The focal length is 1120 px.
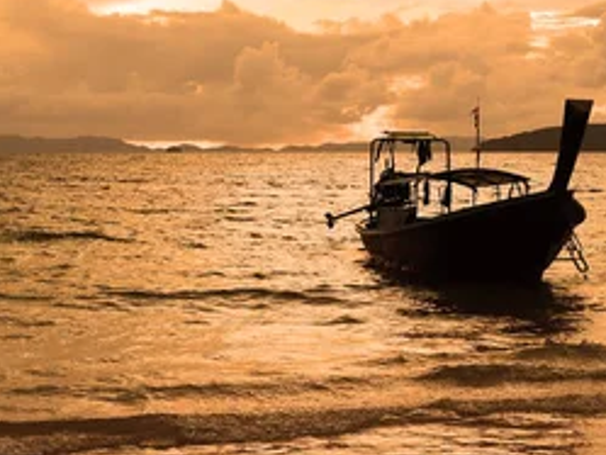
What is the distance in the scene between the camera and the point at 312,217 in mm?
64346

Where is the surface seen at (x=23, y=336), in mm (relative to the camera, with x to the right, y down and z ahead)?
(-4767, 1881, 19625)

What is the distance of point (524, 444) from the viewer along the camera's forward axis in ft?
35.4

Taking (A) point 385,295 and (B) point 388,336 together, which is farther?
(A) point 385,295

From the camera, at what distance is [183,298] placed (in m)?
25.9

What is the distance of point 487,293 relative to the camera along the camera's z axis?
25714 millimetres

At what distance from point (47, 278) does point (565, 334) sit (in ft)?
48.6

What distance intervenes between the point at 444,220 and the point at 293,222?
33217 mm

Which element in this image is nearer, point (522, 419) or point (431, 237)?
point (522, 419)

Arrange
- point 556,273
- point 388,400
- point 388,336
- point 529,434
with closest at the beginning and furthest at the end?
point 529,434, point 388,400, point 388,336, point 556,273

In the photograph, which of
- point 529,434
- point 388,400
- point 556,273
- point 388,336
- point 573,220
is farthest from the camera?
point 556,273

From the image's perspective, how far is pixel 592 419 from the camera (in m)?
12.0

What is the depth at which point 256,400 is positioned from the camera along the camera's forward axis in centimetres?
1379

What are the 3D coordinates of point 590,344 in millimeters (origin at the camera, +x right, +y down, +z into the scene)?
(4853, 1977, 18642)

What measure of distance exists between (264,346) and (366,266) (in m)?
15.8

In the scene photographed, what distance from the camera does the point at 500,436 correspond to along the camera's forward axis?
442 inches

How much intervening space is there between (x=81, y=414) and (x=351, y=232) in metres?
39.6

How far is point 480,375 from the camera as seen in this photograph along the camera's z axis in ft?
50.3

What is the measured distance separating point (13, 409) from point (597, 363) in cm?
832

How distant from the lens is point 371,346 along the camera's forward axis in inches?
728

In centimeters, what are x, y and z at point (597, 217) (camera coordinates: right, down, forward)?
(1593, -52, 5971)

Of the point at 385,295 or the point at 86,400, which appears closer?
the point at 86,400

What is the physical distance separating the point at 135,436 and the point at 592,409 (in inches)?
201
